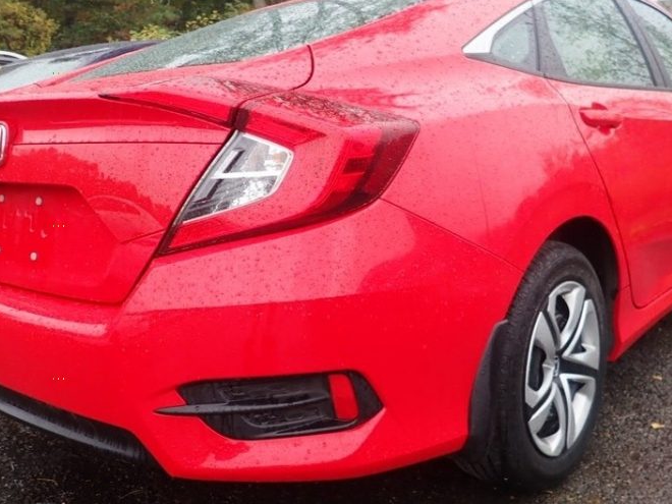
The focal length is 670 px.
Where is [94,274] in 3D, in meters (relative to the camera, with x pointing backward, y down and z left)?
(-1.47, 0.05, 0.52)

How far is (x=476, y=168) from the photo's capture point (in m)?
1.56

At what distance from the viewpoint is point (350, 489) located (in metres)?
1.95

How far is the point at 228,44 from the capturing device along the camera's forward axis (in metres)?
2.01

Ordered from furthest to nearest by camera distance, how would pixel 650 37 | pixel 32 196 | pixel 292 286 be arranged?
1. pixel 650 37
2. pixel 32 196
3. pixel 292 286

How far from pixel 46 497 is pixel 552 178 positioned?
1665 mm

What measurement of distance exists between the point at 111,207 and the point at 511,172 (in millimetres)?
934

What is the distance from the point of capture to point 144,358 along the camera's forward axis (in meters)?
1.35

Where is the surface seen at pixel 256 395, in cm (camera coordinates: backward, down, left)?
(-138, 29, 16)

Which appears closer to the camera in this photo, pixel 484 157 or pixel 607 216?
pixel 484 157

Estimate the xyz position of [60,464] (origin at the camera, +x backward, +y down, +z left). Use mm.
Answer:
(-2108, 658, 852)

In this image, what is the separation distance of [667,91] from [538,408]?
1.49 m

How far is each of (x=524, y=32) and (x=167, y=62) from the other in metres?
1.06

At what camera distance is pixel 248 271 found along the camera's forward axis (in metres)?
1.32

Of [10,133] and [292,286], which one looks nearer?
[292,286]

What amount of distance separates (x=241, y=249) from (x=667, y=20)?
2.58 m

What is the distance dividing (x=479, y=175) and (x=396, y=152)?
0.84ft

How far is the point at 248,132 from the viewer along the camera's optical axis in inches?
53.1

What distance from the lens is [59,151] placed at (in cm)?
151

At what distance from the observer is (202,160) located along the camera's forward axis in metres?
1.36

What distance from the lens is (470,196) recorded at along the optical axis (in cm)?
153

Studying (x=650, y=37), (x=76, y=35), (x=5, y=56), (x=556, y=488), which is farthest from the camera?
(x=76, y=35)
